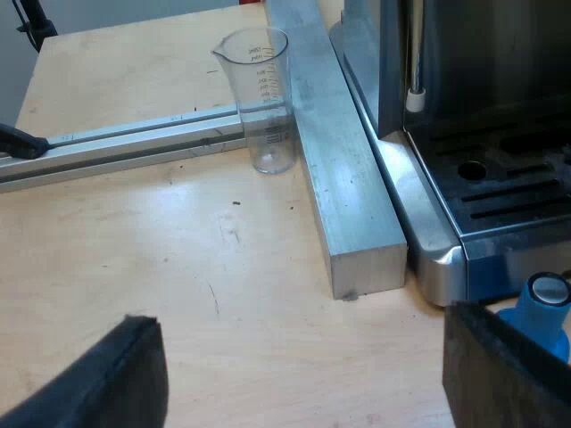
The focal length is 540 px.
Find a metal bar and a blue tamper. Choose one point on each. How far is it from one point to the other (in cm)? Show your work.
Metal bar: at (363, 244), depth ≈ 35.0 cm
Blue tamper: at (538, 316), depth ≈ 29.5 cm
Offset across the image ≈ 9.4 cm
Depth offset = 35.0 - 29.5 = 5.5 cm
Total distance = sqrt(offset across the image^2 + depth offset^2) = sqrt(9.4^2 + 5.5^2) = 10.9 cm
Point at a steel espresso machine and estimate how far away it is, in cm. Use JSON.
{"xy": [459, 84], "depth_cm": 39.1}
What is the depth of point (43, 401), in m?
0.08
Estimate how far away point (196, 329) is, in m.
0.38
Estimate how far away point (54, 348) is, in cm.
38.6
